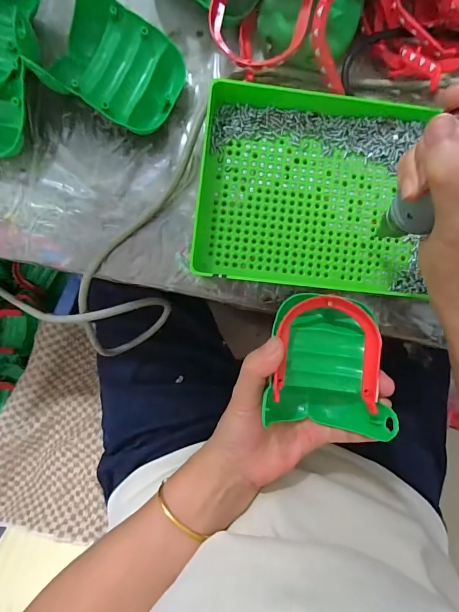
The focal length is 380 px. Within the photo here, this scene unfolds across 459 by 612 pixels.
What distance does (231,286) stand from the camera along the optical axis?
331 mm

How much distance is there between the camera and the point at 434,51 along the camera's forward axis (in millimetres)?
301

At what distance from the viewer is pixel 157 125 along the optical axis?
0.32 meters

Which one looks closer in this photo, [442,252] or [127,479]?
[442,252]

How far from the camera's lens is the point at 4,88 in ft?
0.97

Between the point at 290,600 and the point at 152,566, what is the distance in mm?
122

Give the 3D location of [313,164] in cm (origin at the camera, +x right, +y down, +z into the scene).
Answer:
(7.1, -11.8, 31.8)

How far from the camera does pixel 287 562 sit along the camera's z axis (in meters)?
0.24

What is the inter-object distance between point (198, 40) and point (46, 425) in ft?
1.77

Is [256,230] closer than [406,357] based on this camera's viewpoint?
Yes

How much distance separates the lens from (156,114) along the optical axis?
1.032 ft

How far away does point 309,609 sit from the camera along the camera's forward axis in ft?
0.64

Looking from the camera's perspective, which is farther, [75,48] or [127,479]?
[127,479]

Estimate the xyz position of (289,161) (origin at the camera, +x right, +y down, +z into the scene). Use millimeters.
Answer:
(50, -120, 318)

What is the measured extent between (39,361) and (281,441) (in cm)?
43.9

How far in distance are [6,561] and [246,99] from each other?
0.63 m

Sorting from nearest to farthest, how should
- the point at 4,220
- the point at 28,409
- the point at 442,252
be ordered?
the point at 442,252, the point at 4,220, the point at 28,409

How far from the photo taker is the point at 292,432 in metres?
0.30

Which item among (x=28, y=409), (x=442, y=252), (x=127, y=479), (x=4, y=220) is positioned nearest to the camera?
(x=442, y=252)

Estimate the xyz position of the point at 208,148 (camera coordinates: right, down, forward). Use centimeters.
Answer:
(-1.7, -12.9, 31.6)

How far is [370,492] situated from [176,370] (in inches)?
9.58

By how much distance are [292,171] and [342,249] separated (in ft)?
0.25

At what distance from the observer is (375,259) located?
317 mm
